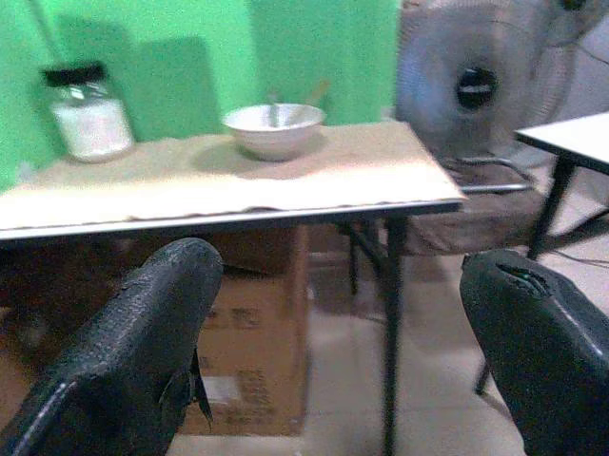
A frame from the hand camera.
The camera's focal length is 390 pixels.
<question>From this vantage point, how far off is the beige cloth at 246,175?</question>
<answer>55.1 cm</answer>
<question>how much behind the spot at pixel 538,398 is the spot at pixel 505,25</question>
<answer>81.7 cm</answer>
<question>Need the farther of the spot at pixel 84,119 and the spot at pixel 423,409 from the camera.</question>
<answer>The spot at pixel 423,409</answer>
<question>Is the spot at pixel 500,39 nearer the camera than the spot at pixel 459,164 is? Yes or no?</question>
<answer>Yes</answer>
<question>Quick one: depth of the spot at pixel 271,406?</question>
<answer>80.9 cm</answer>
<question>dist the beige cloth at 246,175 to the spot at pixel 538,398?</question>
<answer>51.0 cm</answer>
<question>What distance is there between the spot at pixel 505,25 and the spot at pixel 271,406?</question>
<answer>100.2 cm</answer>
